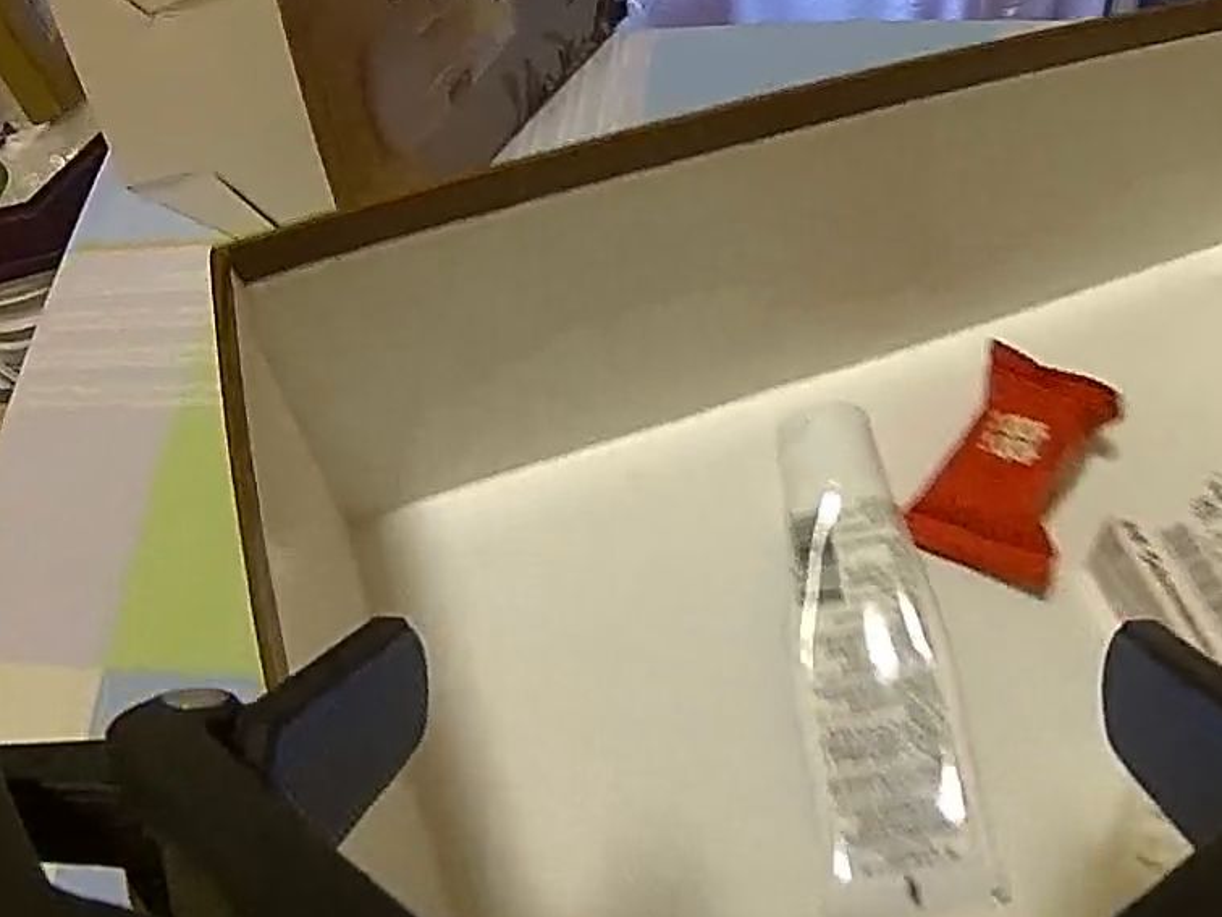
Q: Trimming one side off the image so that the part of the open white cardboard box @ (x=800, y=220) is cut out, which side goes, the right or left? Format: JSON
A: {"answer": "right"}
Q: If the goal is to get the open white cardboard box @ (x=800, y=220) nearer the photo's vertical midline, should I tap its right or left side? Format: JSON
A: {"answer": "right"}
